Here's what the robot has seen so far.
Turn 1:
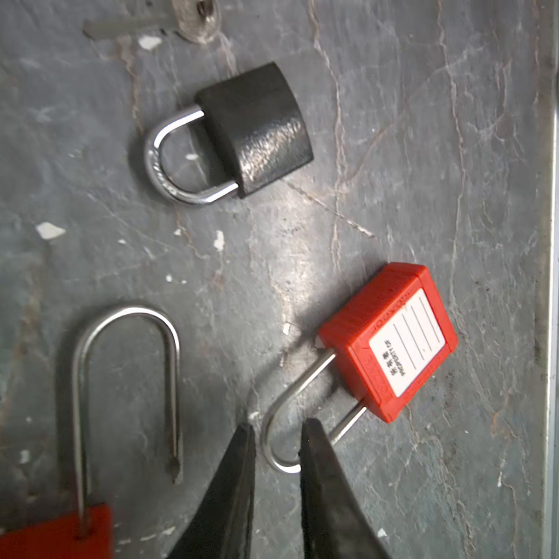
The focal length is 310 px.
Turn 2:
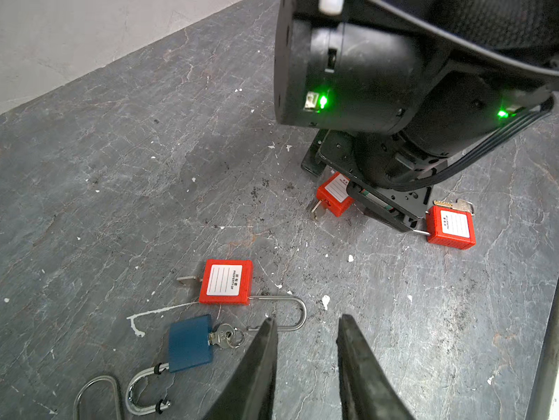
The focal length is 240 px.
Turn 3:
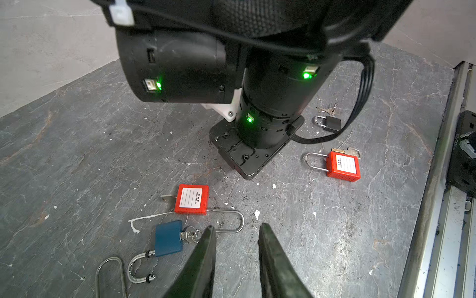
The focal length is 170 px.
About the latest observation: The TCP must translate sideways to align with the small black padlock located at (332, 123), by 197 millimeters to the right.
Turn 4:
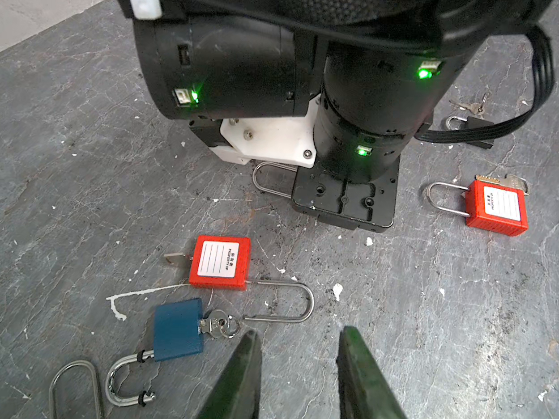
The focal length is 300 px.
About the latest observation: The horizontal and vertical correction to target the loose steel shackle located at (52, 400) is 178 millimeters to the left and 146 millimeters down.
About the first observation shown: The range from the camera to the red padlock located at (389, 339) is 115 millimeters.
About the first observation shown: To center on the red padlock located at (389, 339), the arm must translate right.
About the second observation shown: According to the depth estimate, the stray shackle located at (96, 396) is 200 millimeters from the camera.
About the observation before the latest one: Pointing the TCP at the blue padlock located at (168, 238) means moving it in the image down.
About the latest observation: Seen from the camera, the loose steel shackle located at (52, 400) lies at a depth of 219 millimeters.
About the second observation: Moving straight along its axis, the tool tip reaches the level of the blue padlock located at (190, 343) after 73 millimeters.
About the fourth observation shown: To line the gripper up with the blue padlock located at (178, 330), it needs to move 91 millimeters to the left.
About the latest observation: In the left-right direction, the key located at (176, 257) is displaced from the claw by 106 millimeters to the left.
